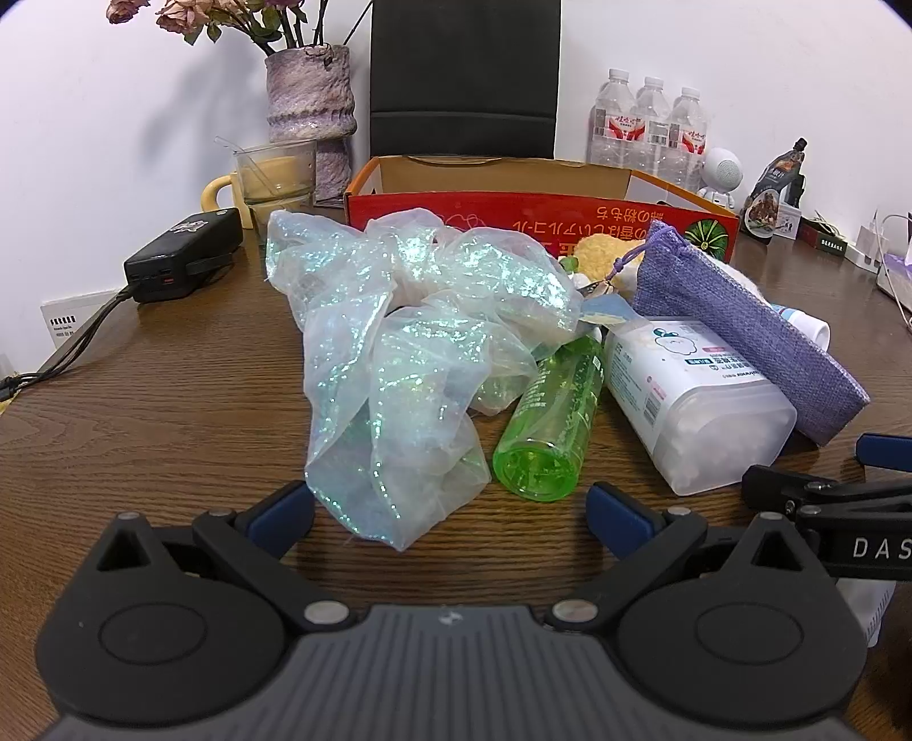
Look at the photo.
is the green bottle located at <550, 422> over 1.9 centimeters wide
Yes.
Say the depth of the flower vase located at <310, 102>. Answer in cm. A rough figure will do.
About 46 centimeters.
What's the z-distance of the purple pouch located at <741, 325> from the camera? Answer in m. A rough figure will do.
Somewhere near 0.16 meters.
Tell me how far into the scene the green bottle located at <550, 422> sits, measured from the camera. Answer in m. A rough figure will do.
About 0.15 meters.
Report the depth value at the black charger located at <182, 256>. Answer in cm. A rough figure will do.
About 29 centimeters from the camera.
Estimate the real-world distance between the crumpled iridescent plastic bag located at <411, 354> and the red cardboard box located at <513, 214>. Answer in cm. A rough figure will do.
I get 19 centimeters.
